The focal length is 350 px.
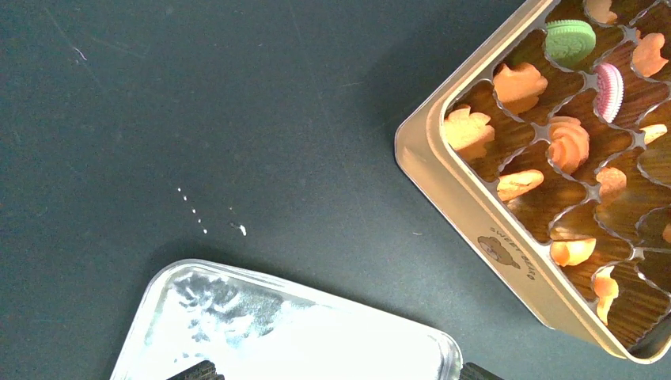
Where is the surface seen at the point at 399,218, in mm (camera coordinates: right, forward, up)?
(38, 213, -16)

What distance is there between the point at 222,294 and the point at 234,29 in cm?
15.0

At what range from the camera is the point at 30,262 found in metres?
0.17

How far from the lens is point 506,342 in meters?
0.23

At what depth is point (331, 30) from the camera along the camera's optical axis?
21.0 cm

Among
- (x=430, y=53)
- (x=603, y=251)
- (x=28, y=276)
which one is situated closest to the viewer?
(x=28, y=276)

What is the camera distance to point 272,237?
0.644ft

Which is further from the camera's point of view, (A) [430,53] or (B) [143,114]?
(A) [430,53]

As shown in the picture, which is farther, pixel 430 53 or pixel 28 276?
pixel 430 53

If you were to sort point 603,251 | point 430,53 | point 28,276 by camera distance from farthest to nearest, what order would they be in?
point 430,53
point 603,251
point 28,276

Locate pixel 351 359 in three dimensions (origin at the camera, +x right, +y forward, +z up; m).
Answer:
(0.008, 0.201, -0.097)

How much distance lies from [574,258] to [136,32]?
27.1cm

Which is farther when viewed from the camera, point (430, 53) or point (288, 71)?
point (430, 53)

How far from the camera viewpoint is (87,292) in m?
0.17

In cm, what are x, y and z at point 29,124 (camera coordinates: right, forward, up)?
(-15.7, 17.4, 3.5)

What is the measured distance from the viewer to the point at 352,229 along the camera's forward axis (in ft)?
0.68

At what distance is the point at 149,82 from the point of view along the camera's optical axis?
0.19 m

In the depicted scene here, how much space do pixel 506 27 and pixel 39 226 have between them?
0.26 metres

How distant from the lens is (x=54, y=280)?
0.566 feet

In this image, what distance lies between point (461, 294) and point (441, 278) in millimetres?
17

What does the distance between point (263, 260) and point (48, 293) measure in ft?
0.35

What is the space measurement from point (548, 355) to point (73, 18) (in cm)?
35.2

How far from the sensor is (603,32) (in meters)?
0.20
